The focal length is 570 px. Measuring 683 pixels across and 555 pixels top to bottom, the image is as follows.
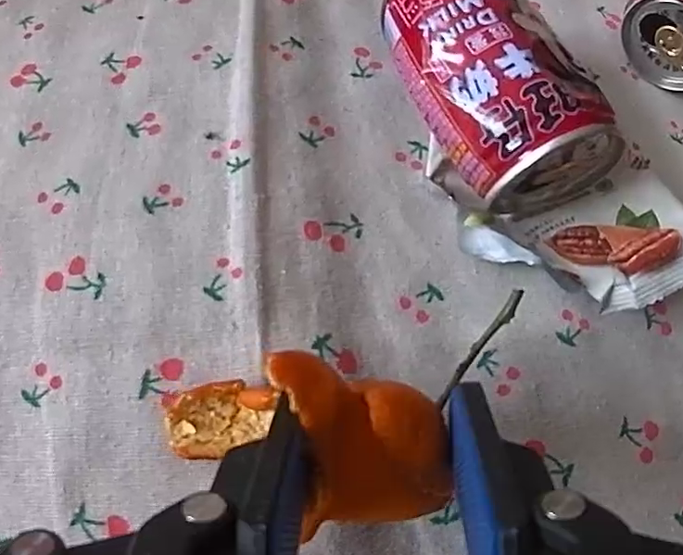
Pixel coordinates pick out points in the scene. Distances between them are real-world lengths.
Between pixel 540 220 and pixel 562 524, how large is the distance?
126 mm

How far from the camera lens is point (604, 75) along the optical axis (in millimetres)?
221

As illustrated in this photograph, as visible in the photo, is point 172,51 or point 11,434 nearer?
point 11,434

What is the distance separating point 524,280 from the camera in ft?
0.566

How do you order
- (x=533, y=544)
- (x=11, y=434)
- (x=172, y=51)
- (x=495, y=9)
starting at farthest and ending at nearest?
(x=172, y=51), (x=495, y=9), (x=11, y=434), (x=533, y=544)

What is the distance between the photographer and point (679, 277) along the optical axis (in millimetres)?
157

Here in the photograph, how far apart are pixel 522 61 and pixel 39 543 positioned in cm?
15.5

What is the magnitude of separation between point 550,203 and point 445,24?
0.067 m

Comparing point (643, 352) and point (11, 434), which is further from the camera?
point (643, 352)

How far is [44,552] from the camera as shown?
6.5 cm

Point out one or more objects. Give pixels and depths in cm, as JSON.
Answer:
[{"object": "orange peel", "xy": [376, 443], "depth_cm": 10.4}, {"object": "cherry-print tablecloth", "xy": [34, 232], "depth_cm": 15.5}, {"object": "cans", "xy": [498, 81], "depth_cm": 14.6}]

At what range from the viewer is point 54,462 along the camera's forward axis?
0.129 m

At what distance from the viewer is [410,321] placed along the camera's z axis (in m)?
0.162

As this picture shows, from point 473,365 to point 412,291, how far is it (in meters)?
0.028

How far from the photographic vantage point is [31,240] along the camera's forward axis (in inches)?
6.06

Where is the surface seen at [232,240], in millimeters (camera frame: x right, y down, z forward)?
(-31, -10, 161)

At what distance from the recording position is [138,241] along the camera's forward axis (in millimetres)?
158

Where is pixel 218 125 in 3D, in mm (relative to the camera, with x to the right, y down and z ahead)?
(-40, -49, 177)
